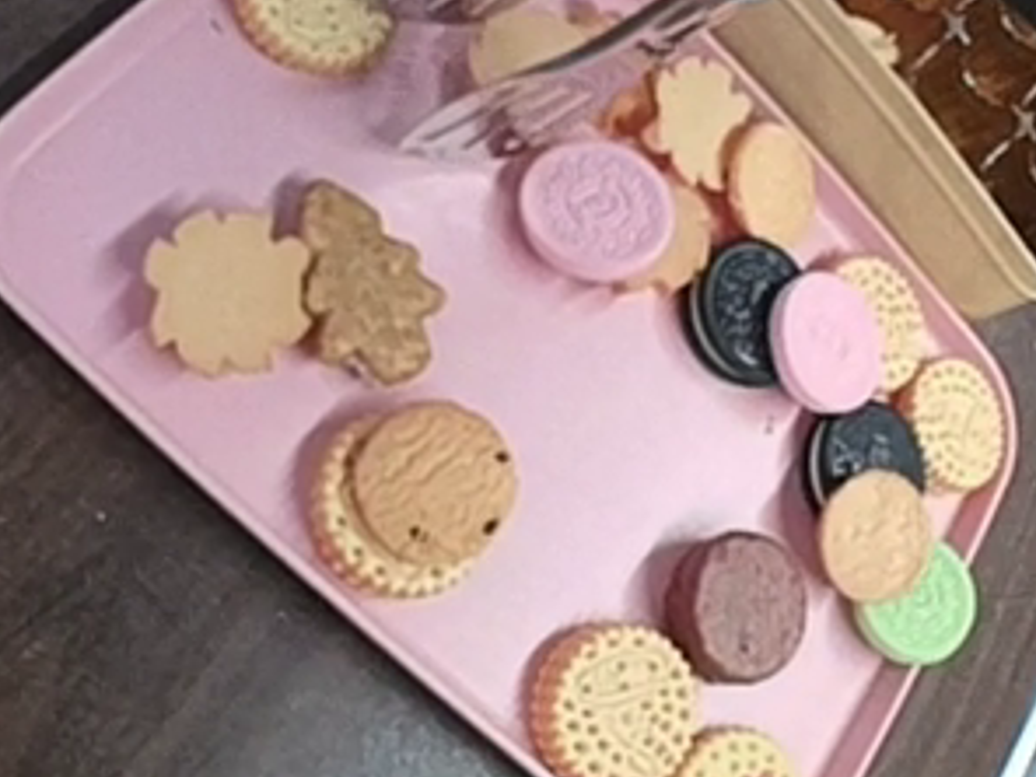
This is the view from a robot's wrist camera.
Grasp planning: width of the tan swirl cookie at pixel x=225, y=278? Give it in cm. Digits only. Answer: 3.7
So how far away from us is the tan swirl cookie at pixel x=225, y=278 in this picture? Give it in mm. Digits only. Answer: 285
